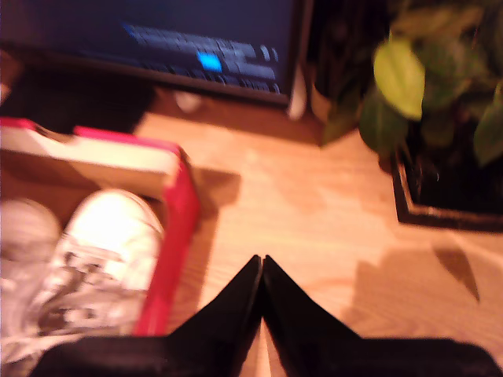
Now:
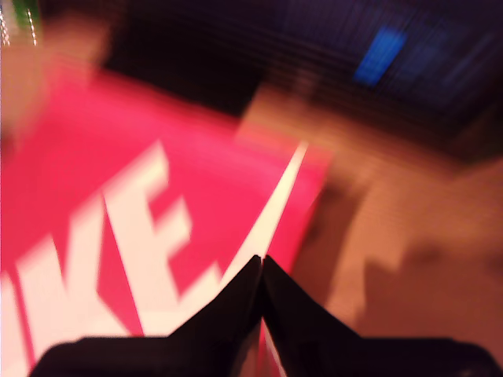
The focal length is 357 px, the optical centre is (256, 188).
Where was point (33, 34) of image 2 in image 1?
out of view
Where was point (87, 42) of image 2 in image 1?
out of view
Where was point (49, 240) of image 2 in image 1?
out of view
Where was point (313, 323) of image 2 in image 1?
on the gripper
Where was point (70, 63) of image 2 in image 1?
out of view
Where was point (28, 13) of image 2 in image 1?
out of view
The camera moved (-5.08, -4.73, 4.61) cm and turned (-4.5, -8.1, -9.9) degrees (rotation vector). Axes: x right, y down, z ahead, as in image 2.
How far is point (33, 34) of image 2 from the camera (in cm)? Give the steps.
In image 1: out of view, so can't triangulate
Estimated depth: about 44.8 cm
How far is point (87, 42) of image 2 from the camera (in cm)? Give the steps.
In image 1: out of view, so can't triangulate
Estimated depth: about 43.8 cm
